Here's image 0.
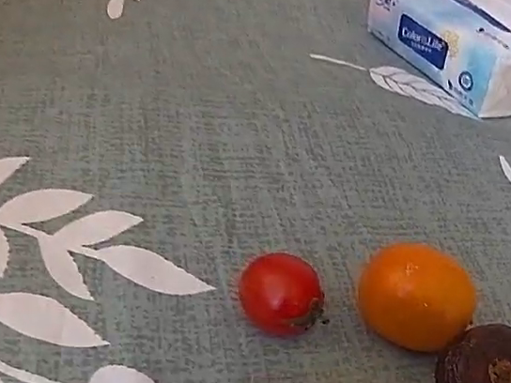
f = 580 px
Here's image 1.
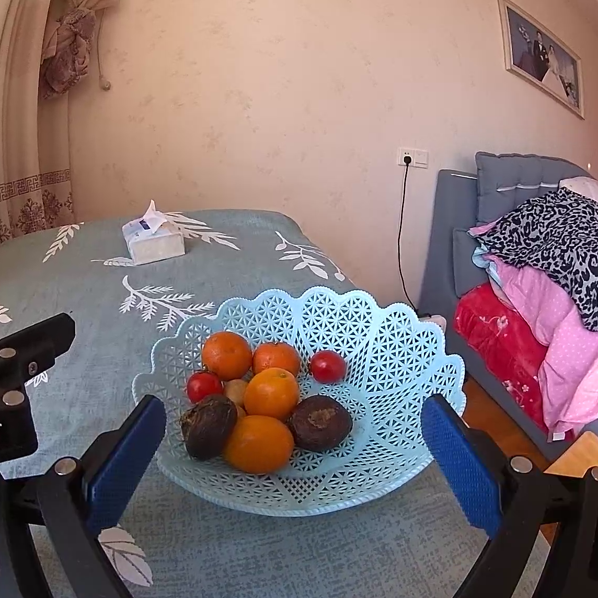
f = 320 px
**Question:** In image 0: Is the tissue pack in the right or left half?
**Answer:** right

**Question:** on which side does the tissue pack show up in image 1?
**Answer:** left

